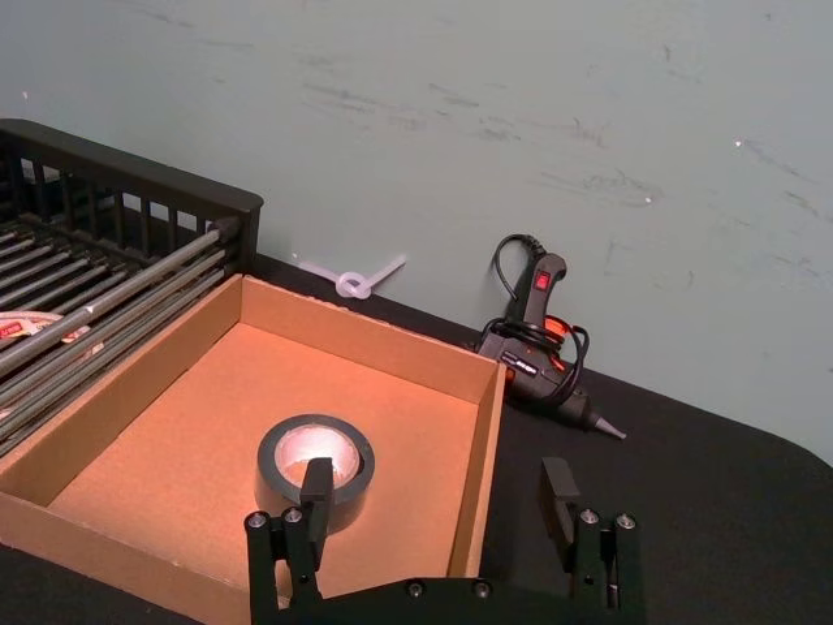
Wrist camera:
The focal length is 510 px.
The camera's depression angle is 31°.
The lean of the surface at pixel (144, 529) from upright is 89°.
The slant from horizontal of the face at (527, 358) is 39°.
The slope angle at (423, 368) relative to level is 87°.
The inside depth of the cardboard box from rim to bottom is 3.8 centimeters.
